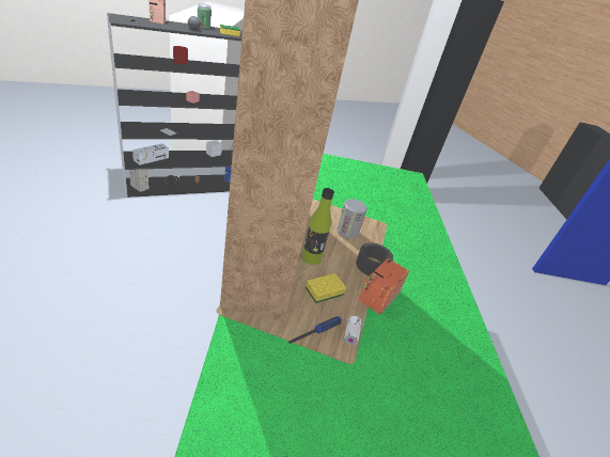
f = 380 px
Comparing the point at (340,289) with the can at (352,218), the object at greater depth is the can at (352,218).
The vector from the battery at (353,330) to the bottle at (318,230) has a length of 277mm.
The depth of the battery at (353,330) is 889mm.
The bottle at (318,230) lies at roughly 1021mm from the camera.
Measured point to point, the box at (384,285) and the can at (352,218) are 284mm apart.
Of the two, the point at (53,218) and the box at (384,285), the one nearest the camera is the box at (384,285).
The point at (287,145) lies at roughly 655mm from the camera.
